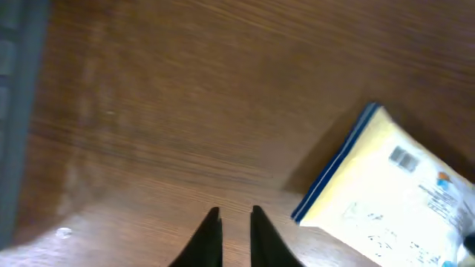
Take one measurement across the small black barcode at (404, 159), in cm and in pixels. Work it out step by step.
Actual size ≈ 2.7 cm
Opposite edges: (393, 152), (415, 167)
Size in pixels = √((415 − 393)² + (167 − 152)²) = 27 px
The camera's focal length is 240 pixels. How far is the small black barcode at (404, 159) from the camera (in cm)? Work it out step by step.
Distance = focal length × actual size ÷ size in pixels = 240 × 2.7 ÷ 27 = 24.0 cm
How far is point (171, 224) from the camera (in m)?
0.259
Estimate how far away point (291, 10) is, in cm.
23.7
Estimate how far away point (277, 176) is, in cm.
25.6
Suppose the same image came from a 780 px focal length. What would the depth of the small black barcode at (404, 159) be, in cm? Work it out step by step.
Distance = focal length × actual size ÷ size in pixels = 780 × 2.7 ÷ 27 = 78.0 cm
